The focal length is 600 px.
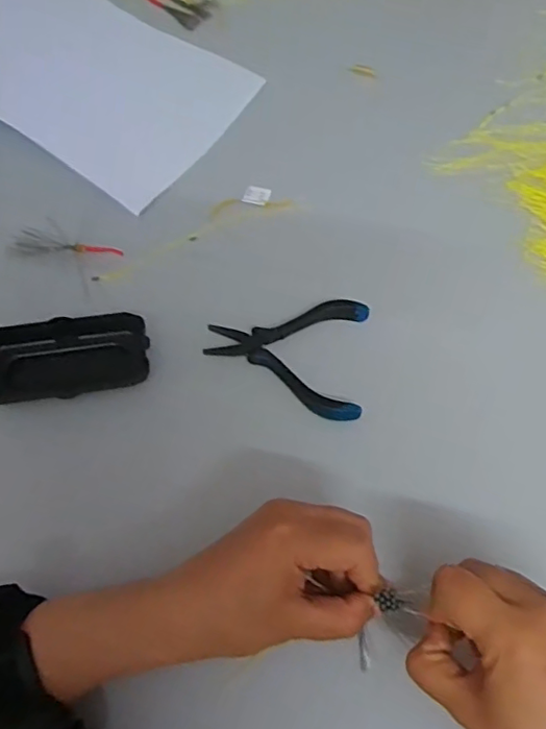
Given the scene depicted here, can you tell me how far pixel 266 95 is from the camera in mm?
557

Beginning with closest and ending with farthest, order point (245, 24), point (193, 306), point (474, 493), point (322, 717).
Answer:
point (322, 717) → point (474, 493) → point (193, 306) → point (245, 24)

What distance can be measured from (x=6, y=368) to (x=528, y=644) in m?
0.34

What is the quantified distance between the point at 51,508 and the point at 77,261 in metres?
0.18

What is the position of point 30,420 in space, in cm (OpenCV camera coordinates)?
(-15.7, 3.7, 38.8)

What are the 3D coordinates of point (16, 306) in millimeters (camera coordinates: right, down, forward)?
(-185, -42, 434)

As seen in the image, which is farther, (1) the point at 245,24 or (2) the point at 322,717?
(1) the point at 245,24

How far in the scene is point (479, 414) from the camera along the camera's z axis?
414 mm

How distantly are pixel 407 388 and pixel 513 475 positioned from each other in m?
0.09

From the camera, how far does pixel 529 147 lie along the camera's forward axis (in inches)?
21.12

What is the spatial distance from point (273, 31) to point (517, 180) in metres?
0.29

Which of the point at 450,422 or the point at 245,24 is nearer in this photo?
the point at 450,422

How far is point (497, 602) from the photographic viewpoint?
0.27 meters

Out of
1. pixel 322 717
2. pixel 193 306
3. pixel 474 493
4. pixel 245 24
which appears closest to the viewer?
pixel 322 717

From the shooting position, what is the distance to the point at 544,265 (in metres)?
0.47

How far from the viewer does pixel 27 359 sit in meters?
0.40

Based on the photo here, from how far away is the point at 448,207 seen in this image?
1.652 ft

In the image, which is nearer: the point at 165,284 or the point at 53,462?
the point at 53,462

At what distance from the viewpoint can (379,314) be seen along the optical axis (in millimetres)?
446

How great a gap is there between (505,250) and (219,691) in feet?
1.25

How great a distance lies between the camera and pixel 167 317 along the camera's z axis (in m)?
0.43

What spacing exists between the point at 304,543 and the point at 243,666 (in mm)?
128

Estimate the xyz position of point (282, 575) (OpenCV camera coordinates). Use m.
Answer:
(0.005, 0.100, 0.283)
